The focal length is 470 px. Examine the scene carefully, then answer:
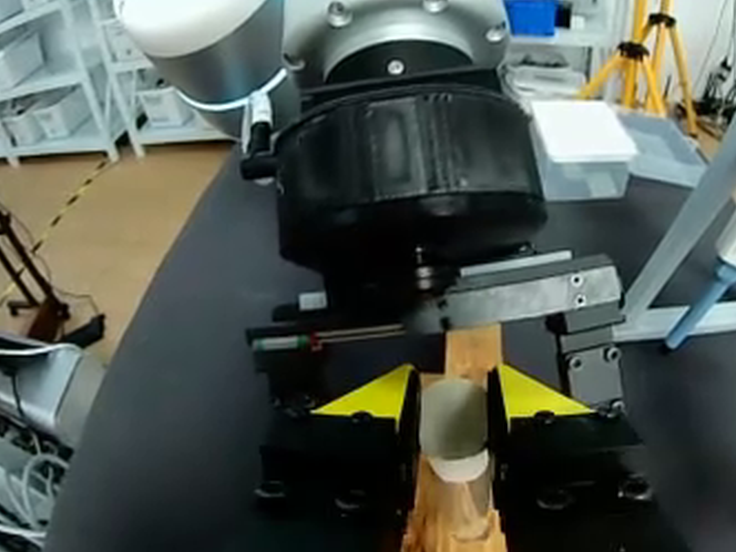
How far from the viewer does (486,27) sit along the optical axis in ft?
0.504

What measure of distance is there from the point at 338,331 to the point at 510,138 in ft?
0.319

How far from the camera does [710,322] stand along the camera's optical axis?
33.4cm

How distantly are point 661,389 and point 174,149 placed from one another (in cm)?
245.9

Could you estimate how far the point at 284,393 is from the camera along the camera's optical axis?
17.0cm

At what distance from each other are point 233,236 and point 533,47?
1.931 metres

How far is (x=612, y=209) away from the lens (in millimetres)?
471

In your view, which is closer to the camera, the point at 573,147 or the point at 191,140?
the point at 573,147

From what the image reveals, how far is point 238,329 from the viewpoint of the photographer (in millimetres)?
439

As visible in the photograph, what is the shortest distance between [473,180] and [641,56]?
169.6 cm

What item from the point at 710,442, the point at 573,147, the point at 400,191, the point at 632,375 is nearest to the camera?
the point at 400,191

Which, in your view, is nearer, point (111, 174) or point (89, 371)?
point (89, 371)

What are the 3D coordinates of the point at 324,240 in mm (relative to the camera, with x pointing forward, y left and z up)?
(104, 10, 8)

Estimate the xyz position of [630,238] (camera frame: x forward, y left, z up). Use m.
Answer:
(0.437, -0.275, 0.034)

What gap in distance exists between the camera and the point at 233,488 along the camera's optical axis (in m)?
0.329

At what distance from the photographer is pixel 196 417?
0.377 meters

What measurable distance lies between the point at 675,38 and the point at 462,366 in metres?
1.941

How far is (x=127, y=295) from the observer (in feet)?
5.297

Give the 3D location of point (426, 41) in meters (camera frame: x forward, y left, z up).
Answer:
(0.149, -0.019, 0.082)

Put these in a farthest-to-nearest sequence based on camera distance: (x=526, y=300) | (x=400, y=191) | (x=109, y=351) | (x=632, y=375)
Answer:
(x=109, y=351) > (x=632, y=375) > (x=526, y=300) > (x=400, y=191)

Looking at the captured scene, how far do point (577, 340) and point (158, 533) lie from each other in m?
0.341

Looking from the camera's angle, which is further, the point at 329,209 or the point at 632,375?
the point at 632,375

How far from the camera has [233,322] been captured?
0.446 m
